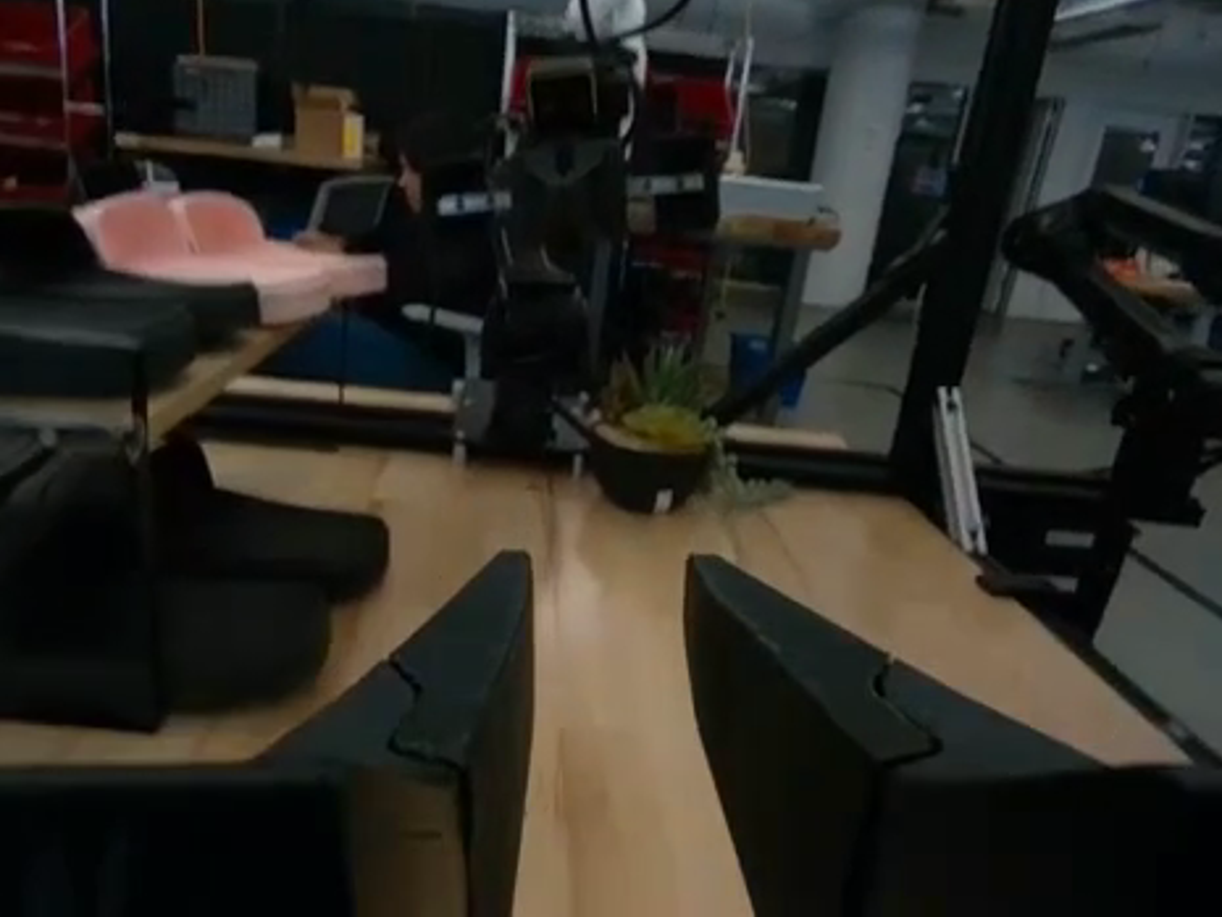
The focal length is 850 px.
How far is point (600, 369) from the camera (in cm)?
75.8
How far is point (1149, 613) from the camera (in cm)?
269.0
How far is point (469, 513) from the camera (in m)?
0.656
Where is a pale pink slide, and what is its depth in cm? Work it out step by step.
Pixel: (219, 219)
Opposite edges: (178, 214), (384, 277)
Span in pixels = √((384 − 178)² + (277 − 214)²) = 215 px
True span ≈ 15.2 cm
Depth = focal length × true span / span in pixels = 850 × 15.2 / 215 = 60.1 cm
